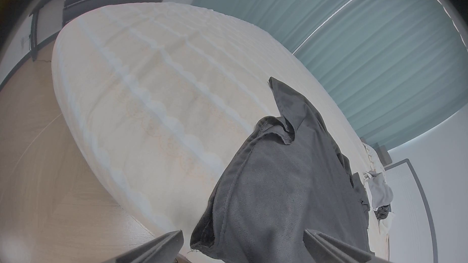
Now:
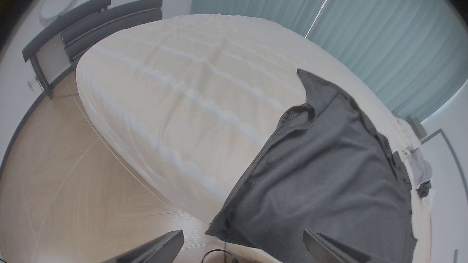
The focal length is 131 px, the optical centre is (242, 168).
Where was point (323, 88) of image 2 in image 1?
[285, 97]
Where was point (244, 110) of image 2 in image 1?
[176, 102]
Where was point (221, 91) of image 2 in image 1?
[161, 80]
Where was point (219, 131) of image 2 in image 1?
[139, 120]
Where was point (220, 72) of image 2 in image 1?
[171, 61]
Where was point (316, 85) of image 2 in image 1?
[278, 93]
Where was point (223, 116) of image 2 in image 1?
[149, 105]
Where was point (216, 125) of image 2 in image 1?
[138, 114]
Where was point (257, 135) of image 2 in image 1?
[180, 130]
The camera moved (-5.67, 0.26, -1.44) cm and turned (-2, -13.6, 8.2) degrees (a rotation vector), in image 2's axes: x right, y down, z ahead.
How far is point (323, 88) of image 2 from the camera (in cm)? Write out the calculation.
In image 1: (285, 97)
Lens distortion: too large to triangulate
Depth ≈ 24.4 cm
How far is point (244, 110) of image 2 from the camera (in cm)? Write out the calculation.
In image 1: (176, 102)
Lens distortion: too large to triangulate
Depth ≈ 16.0 cm
